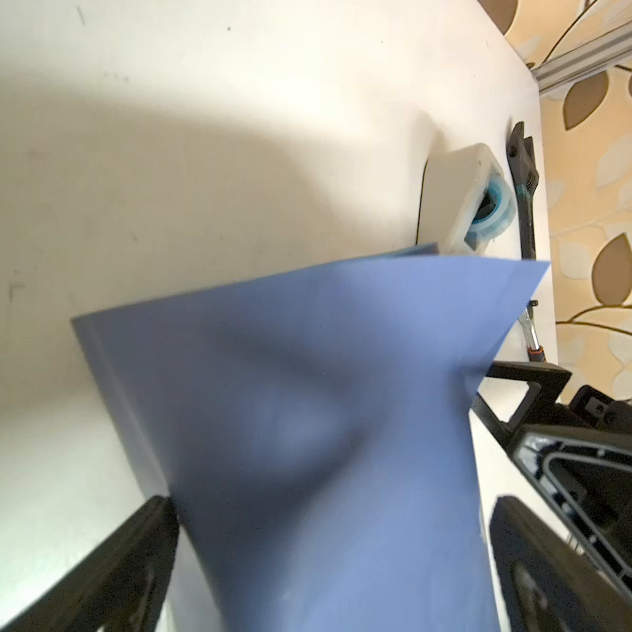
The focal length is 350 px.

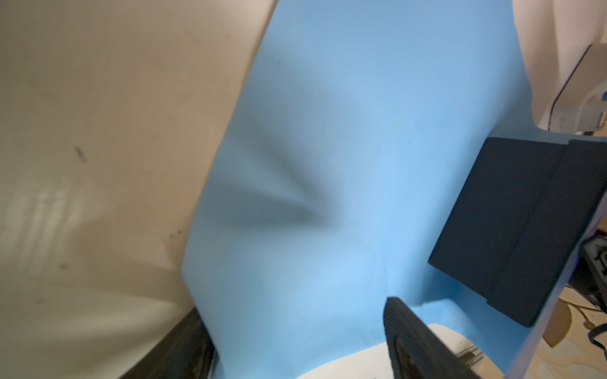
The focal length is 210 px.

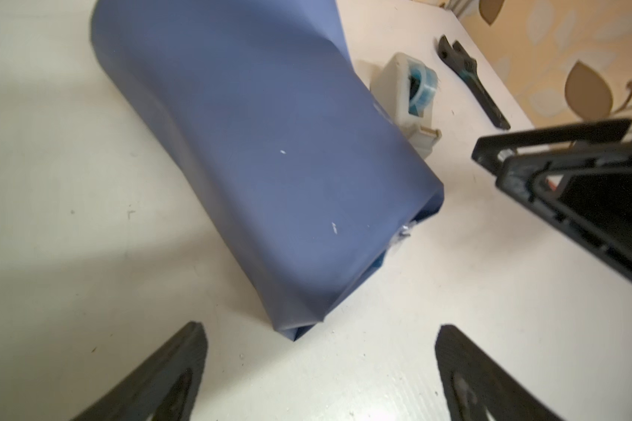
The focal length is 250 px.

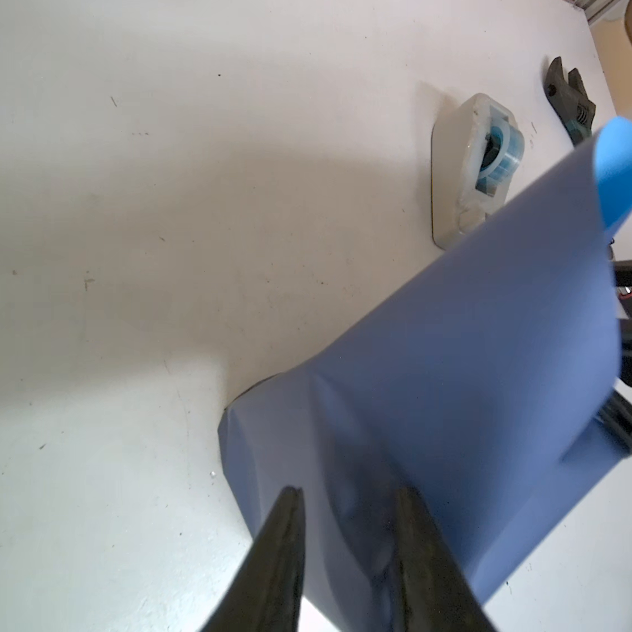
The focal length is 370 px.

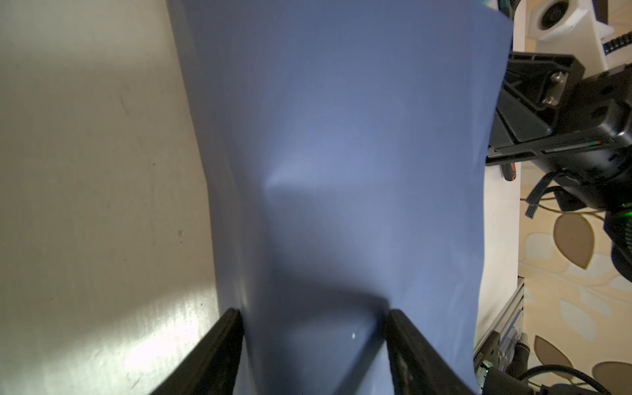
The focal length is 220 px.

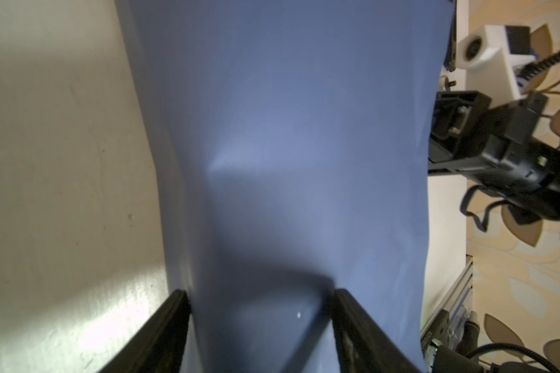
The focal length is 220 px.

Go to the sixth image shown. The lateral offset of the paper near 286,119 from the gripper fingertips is 0.4 inches right.
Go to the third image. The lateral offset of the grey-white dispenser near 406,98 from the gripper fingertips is 3.8 inches right.
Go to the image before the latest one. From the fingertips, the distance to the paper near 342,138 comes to 2.9 inches.
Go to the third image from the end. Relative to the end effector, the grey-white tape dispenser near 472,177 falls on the right.
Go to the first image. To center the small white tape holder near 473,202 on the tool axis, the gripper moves 4.3 inches right and 1.5 inches up.
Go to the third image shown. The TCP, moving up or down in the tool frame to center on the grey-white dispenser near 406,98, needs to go 2.2 inches up.
